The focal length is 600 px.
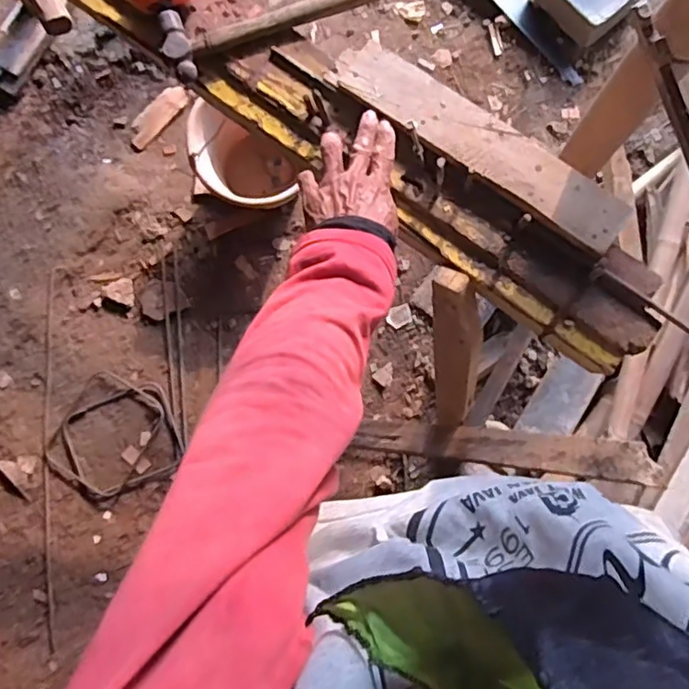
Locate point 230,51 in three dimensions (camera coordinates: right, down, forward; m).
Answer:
(-0.123, -0.318, 0.640)

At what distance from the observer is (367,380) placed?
146.9cm

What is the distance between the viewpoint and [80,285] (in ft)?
5.021

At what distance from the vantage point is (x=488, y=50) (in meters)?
1.543

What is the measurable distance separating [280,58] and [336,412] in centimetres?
44.1

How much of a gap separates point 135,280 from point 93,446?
39.9 cm

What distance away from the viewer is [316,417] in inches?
14.10

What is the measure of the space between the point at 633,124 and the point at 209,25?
0.493 m

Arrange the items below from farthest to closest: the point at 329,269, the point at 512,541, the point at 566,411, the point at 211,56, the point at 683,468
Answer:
1. the point at 566,411
2. the point at 683,468
3. the point at 211,56
4. the point at 329,269
5. the point at 512,541

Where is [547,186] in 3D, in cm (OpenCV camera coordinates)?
(20.2, -15.7, 57.1)

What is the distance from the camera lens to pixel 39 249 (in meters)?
1.540

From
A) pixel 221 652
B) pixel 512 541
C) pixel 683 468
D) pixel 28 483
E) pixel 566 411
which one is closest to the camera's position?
pixel 221 652

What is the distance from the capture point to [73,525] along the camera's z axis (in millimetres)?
1501

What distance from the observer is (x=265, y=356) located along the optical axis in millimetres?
390

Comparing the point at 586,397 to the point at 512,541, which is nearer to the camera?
the point at 512,541

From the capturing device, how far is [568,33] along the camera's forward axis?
4.919 feet

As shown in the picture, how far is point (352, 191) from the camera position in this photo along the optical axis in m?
0.549

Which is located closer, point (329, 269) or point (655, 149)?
point (329, 269)

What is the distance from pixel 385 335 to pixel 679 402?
2.255ft

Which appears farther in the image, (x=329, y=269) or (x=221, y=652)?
(x=329, y=269)

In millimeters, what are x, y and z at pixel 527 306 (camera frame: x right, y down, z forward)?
(185, -39, 590)

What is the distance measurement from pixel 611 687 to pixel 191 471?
0.799 feet
